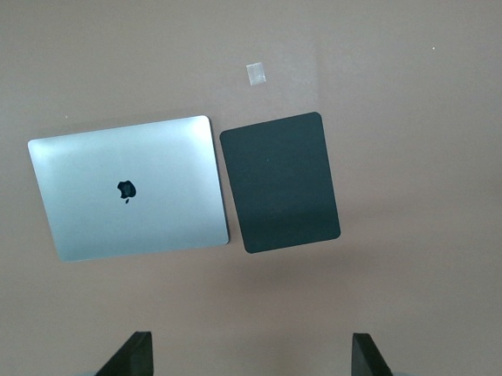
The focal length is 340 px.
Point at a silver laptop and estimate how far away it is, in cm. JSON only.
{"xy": [134, 189], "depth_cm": 55.0}
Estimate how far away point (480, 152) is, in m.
0.520
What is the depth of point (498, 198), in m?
0.535
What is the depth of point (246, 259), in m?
0.578
